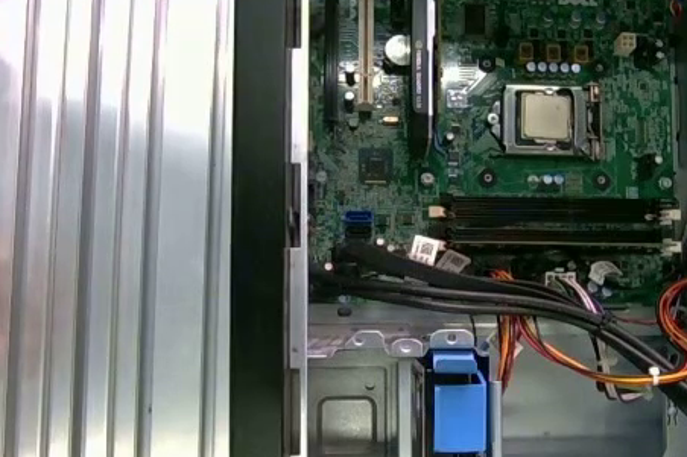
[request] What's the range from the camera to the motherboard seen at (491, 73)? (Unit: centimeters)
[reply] 38.8 centimeters
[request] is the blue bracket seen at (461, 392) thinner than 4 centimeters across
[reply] Yes
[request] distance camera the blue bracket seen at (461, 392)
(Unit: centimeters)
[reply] 23.5 centimeters
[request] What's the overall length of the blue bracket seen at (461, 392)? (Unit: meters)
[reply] 0.040 meters
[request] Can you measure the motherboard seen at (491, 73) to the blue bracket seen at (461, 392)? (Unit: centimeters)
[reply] 23.6 centimeters
